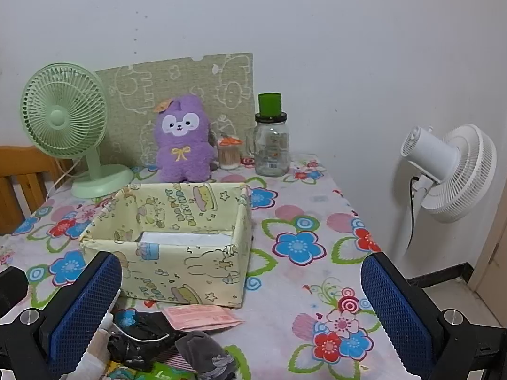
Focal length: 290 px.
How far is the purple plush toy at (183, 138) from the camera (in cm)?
70.3
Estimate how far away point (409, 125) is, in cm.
78.0
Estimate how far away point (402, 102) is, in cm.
75.2
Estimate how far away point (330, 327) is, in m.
0.286
